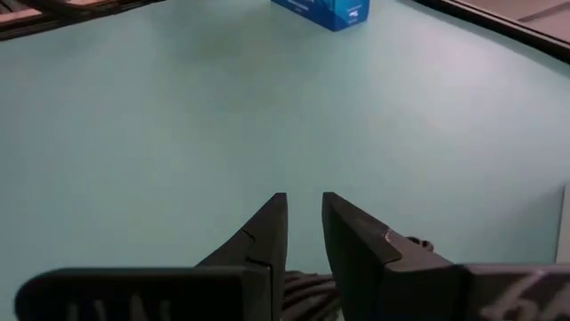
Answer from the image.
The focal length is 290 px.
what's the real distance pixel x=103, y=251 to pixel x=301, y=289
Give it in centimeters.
It comes to 14.3 centimeters.
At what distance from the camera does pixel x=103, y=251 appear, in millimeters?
It's about 203 millimeters away.
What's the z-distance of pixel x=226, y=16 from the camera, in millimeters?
Estimated at 459 millimeters.
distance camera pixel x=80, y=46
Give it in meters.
The camera is 0.425 meters from pixel x=80, y=46.
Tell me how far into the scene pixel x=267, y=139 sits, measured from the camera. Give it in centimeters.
Approximately 26.8 centimeters.
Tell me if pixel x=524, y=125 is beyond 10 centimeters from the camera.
yes
